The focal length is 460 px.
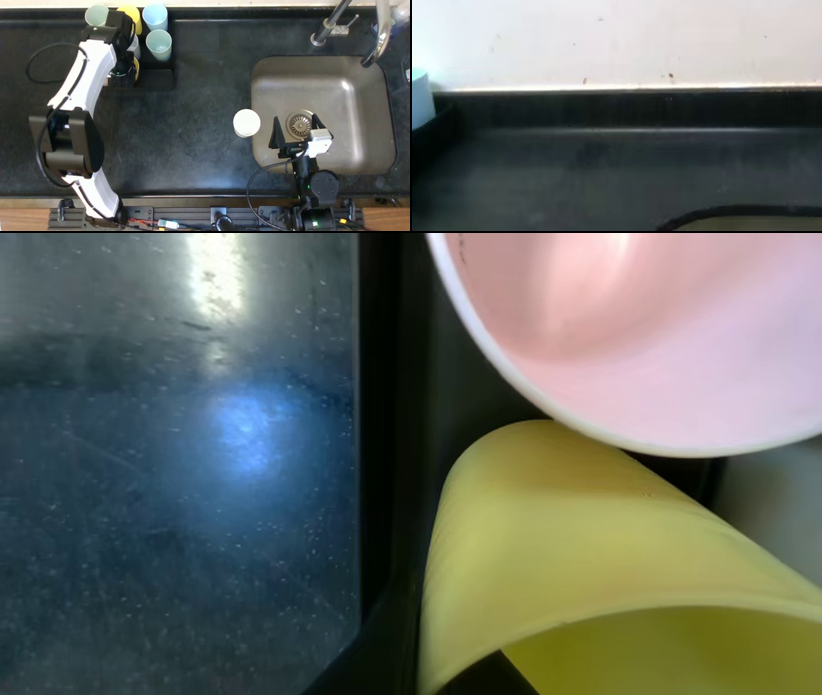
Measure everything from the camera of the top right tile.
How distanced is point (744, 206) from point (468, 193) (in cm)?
25.0

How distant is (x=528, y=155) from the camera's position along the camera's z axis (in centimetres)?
47.9

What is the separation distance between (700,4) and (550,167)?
8.47 inches

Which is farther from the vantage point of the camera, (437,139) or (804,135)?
(437,139)

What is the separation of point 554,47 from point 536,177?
0.476 feet

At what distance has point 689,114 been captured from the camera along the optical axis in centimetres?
47.1

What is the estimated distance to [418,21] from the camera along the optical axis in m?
0.535

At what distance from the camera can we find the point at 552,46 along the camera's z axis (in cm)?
50.4

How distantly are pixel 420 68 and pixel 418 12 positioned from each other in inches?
2.53

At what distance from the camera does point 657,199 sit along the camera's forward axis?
1.229 feet

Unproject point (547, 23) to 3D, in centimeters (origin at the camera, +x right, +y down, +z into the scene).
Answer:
(-7.0, -9.6, 49.6)

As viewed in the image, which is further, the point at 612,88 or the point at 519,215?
the point at 612,88

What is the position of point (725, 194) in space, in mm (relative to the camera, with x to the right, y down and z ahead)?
(90, 65, 365)

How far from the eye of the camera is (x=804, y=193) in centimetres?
34.5

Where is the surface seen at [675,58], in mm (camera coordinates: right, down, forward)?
(62, -58, 473)

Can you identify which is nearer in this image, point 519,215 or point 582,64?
point 519,215

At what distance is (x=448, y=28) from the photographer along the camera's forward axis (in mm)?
529

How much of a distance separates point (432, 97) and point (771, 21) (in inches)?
14.34

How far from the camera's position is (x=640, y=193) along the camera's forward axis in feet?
1.269

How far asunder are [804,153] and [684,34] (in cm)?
16.9

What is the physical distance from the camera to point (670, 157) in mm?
426
